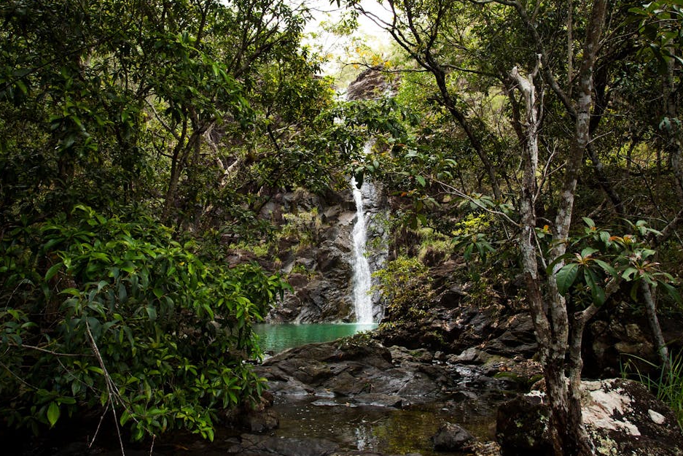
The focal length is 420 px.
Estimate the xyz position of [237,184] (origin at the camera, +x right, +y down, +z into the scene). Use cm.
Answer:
(-175, -73, 725)

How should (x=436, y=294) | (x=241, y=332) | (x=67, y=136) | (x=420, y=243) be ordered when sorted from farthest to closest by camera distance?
(x=420, y=243)
(x=436, y=294)
(x=241, y=332)
(x=67, y=136)

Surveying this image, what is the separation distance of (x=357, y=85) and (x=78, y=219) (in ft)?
104

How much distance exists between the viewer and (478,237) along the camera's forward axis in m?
3.76

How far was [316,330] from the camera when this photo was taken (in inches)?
1006

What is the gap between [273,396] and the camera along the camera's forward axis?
895 cm

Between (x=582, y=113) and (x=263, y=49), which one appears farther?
(x=263, y=49)

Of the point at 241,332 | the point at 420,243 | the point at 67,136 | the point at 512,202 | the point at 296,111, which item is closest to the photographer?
the point at 67,136

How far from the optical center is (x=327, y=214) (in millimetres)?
32163

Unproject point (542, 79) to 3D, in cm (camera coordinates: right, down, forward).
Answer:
(272, -199, 555)

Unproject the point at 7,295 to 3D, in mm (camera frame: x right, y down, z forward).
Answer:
(-2663, 535, 3495)

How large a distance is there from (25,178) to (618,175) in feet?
32.0

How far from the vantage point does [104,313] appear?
2.67 meters

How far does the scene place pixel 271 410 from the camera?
7.81 meters

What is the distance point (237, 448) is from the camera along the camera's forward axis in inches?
231

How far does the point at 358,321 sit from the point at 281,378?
62.1 feet

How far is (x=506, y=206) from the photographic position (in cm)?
386

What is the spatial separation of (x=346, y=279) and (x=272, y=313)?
5861mm

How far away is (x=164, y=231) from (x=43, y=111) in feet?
11.3

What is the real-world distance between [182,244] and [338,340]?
330 inches

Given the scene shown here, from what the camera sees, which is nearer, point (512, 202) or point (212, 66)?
point (212, 66)

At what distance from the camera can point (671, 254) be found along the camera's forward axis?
7.09 m

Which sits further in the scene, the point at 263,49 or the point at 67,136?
the point at 263,49
